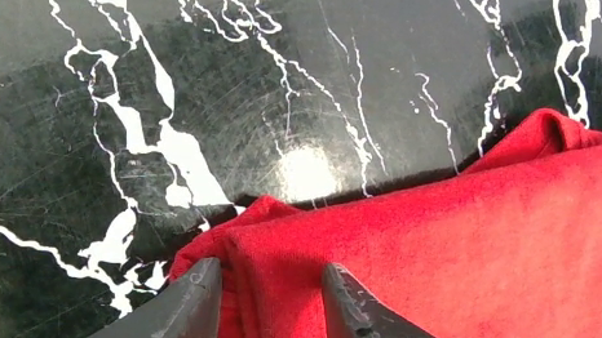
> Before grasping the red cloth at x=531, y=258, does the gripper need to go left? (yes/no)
no
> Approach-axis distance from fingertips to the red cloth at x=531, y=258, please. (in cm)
3.2
